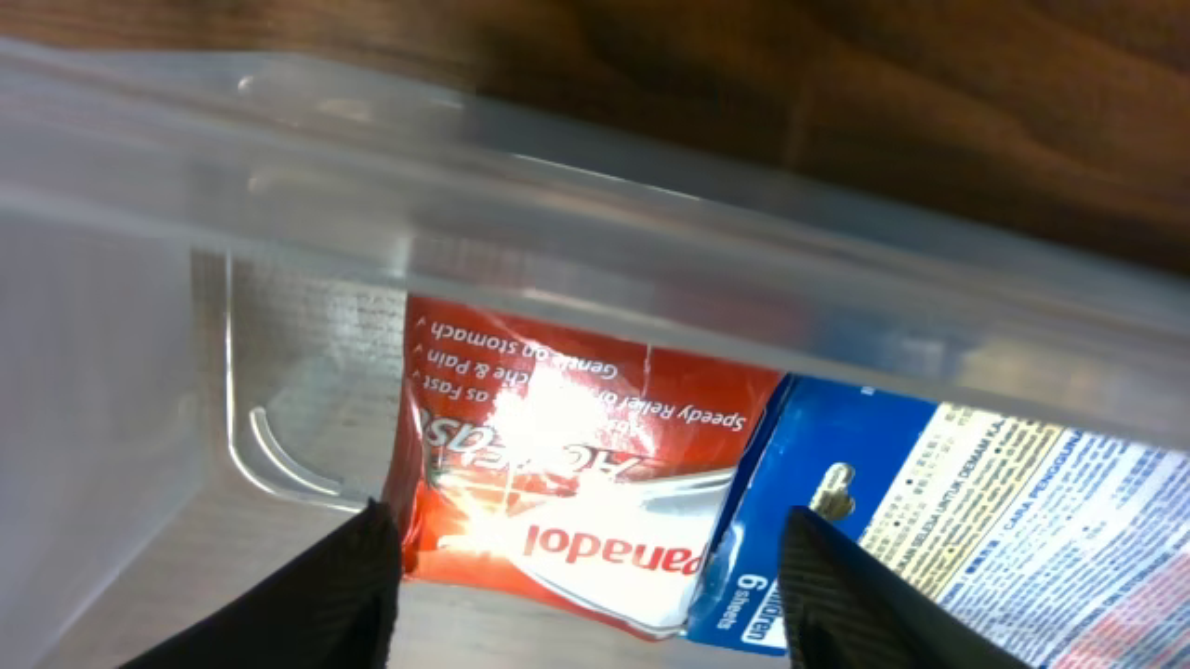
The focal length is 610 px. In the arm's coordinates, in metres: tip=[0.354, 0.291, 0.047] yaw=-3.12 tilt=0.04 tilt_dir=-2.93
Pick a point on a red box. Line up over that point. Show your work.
Red box: pixel (560, 485)
Where the gripper would land: (585, 487)
Error right in the picture ≈ -0.005 m
Error up in the picture ≈ 0.000 m
Picture right, in the arm's axes = (cos(yaw), sin(yaw)) = (cos(-3.12), sin(-3.12)) = (-1.000, -0.022)
Picture up, in the arm's axes = (-sin(yaw), cos(yaw)) = (0.022, -1.000)
Move = error right × picture right + error up × picture up = -0.005 × (-1.000, -0.022) + 0.000 × (0.022, -1.000) = (0.005, 0.000) m
New position = tip + move = (0.354, 0.291) + (0.005, 0.000) = (0.359, 0.291) m
Distance to move = √(0.005² + 0.000²) = 0.005 m
Lined up to begin with (within 0.02 m)? 0.005 < 0.02, so yes
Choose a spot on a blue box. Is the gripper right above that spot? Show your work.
Blue box: pixel (967, 521)
Where the gripper would land: (585, 487)
Error right in the picture ≈ 0.087 m
Error up in the picture ≈ -0.023 m
Picture right, in the arm's axes = (cos(yaw), sin(yaw)) = (cos(-3.12), sin(-3.12)) = (-1.000, -0.022)
Picture up, in the arm's axes = (-sin(yaw), cos(yaw)) = (0.022, -1.000)
Move = error right × picture right + error up × picture up = 0.087 × (-1.000, -0.022) + (-0.023) × (0.022, -1.000) = (-0.088, 0.021) m
New position = tip + move = (0.354, 0.291) + (-0.088, 0.021) = (0.266, 0.312) m
Distance to move = √((-0.088)² + 0.021²) = 0.090 m
Lined up (within 0.02 m)? 0.090 ≥ 0.02, so no
